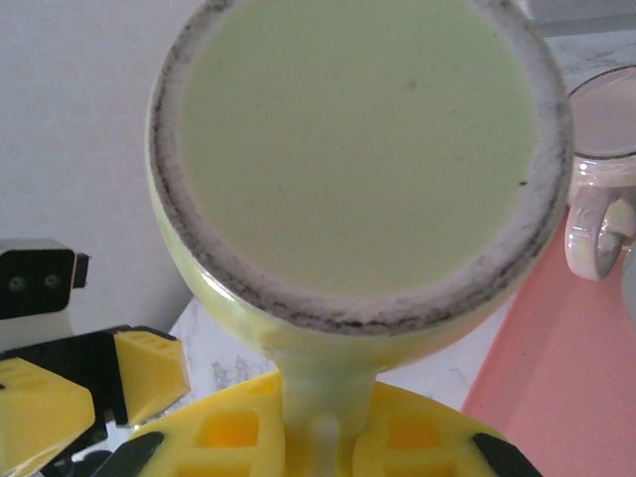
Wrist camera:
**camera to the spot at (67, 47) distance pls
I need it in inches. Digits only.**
20.9

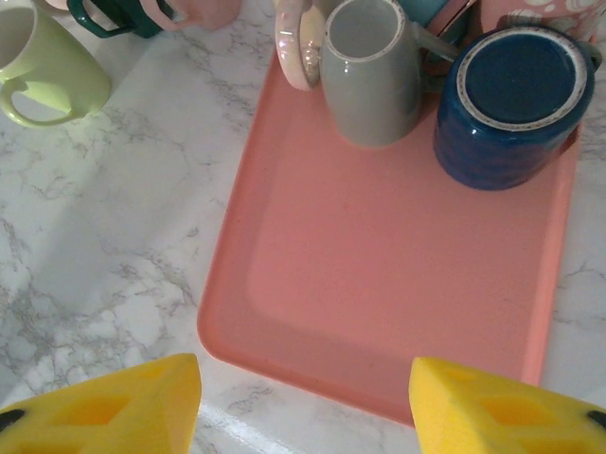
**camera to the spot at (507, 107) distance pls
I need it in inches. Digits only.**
8.7

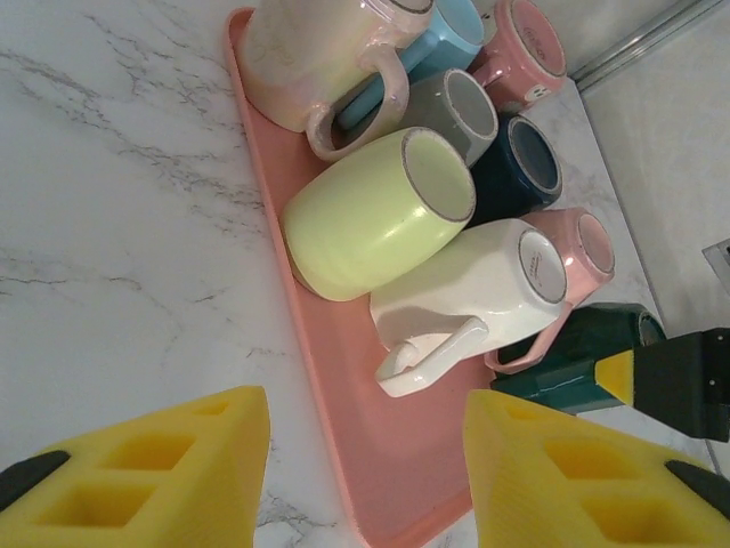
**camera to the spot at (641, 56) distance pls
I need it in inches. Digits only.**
28.8

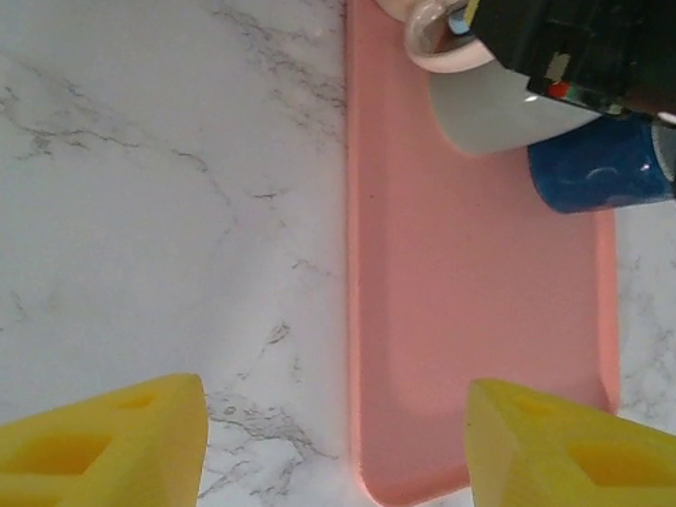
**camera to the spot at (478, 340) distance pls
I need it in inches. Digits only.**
14.3

